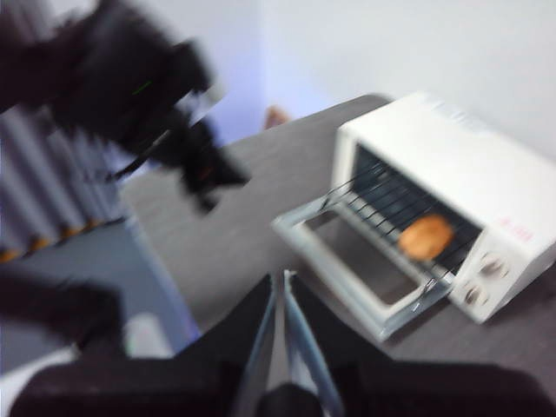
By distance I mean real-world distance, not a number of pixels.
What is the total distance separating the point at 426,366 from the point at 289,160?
0.886 metres

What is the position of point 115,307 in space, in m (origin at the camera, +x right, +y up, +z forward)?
(-0.238, -0.140, 0.553)

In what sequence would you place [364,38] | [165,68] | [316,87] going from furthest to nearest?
[316,87]
[364,38]
[165,68]

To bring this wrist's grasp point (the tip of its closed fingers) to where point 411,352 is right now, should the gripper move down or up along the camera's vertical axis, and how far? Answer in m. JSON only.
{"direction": "down", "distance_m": 0.203}

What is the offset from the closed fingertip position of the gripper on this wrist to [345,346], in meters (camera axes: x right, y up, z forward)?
(0.013, -0.004, -0.049)

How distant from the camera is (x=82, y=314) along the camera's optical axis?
525mm

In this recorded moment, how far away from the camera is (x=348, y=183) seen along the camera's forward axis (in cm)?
78.4

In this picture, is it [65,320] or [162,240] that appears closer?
[65,320]

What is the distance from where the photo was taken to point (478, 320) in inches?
25.93

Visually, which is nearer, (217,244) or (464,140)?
(464,140)

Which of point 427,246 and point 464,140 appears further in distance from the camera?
point 464,140

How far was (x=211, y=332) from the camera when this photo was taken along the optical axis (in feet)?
0.292

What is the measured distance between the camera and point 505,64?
0.795m

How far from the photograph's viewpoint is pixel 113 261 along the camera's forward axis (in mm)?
1727

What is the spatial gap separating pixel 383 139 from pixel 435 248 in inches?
7.76

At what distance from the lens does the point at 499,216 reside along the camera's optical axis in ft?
1.763

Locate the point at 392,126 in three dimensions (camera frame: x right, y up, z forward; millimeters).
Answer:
(187, 142, 683)

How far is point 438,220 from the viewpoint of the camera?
62.9cm

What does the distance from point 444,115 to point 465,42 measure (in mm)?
248

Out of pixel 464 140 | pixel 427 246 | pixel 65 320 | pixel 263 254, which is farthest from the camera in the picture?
pixel 263 254

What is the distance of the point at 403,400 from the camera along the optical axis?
0.053 metres

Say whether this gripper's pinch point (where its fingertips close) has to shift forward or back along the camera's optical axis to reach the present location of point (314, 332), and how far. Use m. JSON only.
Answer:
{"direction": "back", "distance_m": 0.044}

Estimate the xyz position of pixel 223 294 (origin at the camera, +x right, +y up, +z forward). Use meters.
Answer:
(-0.107, -0.151, 0.683)

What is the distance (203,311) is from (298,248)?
0.697 ft

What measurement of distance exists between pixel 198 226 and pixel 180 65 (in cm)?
49.4

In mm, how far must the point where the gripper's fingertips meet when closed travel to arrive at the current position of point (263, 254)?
615

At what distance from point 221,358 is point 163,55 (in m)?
0.297
